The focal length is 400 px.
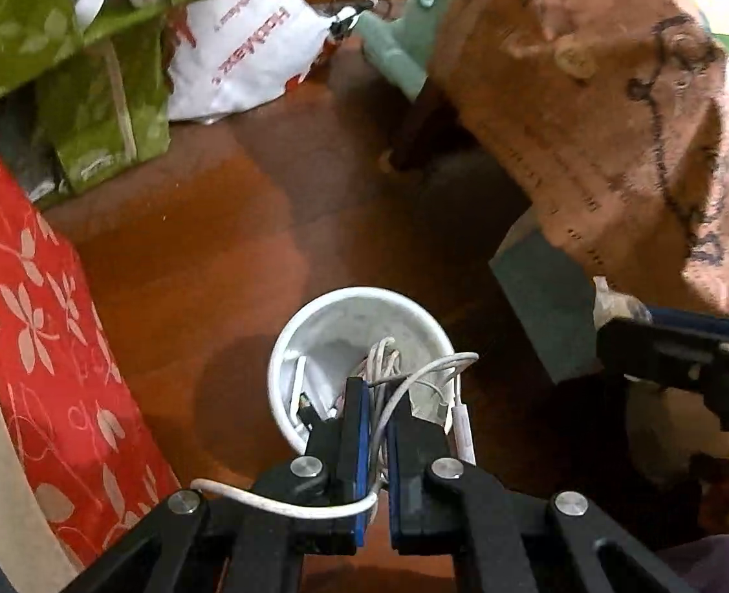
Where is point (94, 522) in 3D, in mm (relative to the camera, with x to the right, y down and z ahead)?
(-186, 154, 192)

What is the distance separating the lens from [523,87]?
1.104 ft

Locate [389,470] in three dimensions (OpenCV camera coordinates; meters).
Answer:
(0.005, 0.038, 0.081)

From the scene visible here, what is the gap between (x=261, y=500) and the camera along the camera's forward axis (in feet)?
0.220

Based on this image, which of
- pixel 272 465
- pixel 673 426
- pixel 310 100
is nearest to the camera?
pixel 673 426

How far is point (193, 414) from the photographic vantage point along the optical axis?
0.482 meters

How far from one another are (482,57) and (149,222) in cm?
51.8

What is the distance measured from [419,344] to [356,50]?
719mm

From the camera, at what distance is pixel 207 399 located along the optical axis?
0.494 m

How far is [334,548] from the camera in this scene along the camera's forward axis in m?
0.066

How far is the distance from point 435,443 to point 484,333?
0.561 m

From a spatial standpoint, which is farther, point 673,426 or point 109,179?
point 109,179

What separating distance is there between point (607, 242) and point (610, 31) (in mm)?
200

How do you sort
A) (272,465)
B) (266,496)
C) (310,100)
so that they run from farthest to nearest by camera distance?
1. (310,100)
2. (272,465)
3. (266,496)

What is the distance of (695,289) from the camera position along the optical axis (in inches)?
9.89

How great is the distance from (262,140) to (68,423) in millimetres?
555

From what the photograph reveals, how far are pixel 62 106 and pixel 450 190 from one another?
25.83 inches

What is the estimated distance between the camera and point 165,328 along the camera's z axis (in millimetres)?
508

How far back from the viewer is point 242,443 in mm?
486

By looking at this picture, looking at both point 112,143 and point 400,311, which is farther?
point 112,143

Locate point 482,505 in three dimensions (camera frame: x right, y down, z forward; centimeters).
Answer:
(2.2, 4.0, 6.6)

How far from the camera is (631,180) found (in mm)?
250

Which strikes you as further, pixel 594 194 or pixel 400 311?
pixel 400 311
